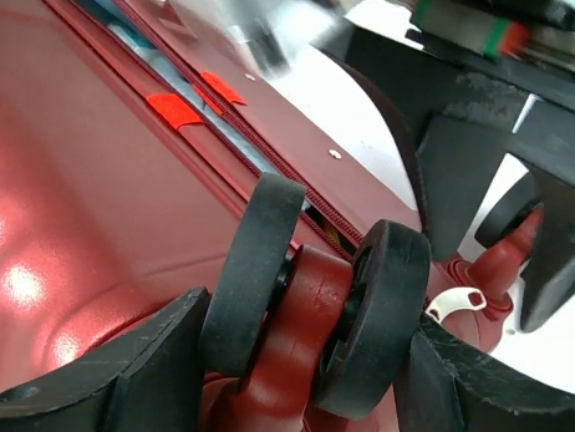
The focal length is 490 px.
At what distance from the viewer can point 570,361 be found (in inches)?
11.77

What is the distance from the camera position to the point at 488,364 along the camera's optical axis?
0.280 ft

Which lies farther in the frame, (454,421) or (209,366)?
(209,366)

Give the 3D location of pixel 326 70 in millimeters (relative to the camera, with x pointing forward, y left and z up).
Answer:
(389, -31, 114)

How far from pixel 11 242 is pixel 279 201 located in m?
0.11

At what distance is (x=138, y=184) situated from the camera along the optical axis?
21.0 centimetres

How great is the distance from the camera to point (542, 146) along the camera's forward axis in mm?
132

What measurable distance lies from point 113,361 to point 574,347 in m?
0.30

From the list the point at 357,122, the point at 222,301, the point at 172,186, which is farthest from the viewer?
the point at 357,122

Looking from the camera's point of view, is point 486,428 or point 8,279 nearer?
point 486,428

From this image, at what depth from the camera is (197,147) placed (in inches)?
9.95

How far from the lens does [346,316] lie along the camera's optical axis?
0.386 feet

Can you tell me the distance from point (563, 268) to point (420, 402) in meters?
0.10

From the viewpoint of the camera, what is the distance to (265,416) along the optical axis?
0.389ft

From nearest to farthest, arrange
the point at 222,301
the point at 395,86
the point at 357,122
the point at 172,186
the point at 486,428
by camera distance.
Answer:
the point at 486,428
the point at 222,301
the point at 395,86
the point at 172,186
the point at 357,122

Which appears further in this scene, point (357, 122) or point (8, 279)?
point (357, 122)

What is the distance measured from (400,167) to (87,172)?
0.23m

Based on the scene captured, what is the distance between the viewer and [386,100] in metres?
0.15

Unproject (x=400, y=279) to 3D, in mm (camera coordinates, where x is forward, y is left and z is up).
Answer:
(112, -26, -15)

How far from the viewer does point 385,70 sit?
14.7cm

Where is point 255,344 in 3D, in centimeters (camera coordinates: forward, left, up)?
(11.9, 0.8, -3.2)

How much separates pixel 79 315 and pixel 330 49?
0.11 metres
